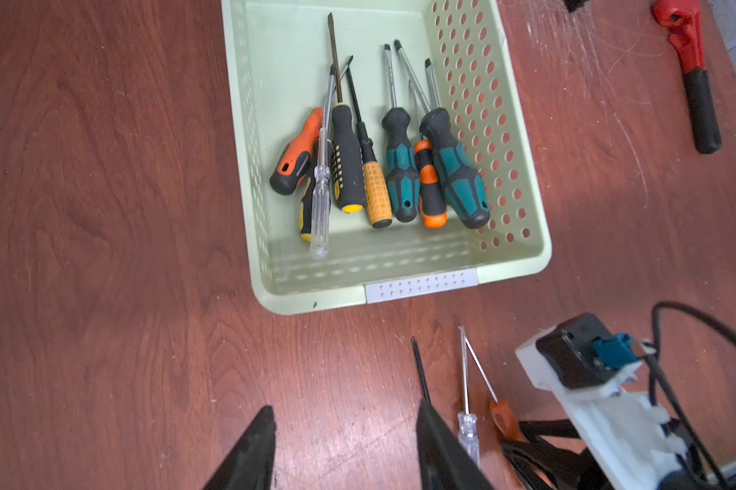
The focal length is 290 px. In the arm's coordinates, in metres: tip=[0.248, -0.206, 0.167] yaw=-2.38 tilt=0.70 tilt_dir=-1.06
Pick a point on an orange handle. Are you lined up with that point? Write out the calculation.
Orange handle: pixel (501, 420)
Spot straight below the gripper: (312, 349)
Error right in the picture: about 0.166 m
Error up in the picture: about -0.059 m
Picture right, in the arm's axes = (cos(yaw), sin(yaw)) = (cos(-2.38), sin(-2.38)) = (-0.724, -0.690)
Picture up, in the arm's axes = (-sin(yaw), cos(yaw)) = (0.690, -0.724)
Move = error right * picture right + error up * picture up = 0.166 * (-0.724, -0.690) + (-0.059) * (0.690, -0.724) = (-0.161, -0.072) m
New position = tip + move = (0.248, -0.206) + (-0.161, -0.072) = (0.087, -0.278) m
Distance to move = sqrt((-0.161)^2 + (-0.072)^2) = 0.176 m
Lined up (within 0.02 m)? 0.176 >= 0.02, so no
